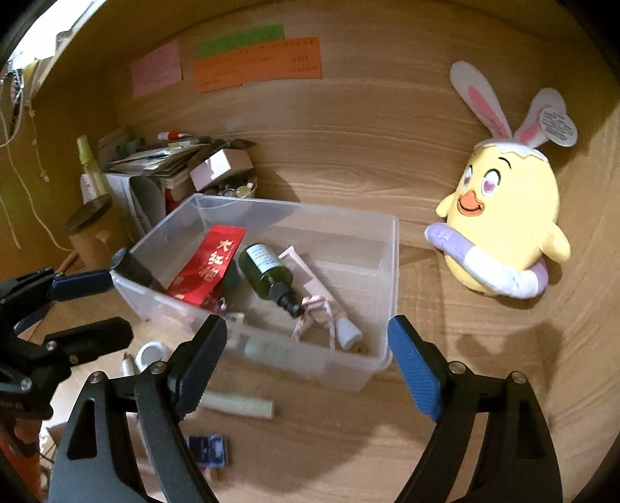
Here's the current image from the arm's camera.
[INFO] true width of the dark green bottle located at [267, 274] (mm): 40
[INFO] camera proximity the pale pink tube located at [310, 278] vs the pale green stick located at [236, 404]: pale green stick
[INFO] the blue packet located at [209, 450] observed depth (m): 0.13
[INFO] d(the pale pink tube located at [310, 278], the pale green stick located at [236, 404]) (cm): 15
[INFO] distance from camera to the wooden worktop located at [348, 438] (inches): 6
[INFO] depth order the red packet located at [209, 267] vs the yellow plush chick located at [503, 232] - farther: red packet
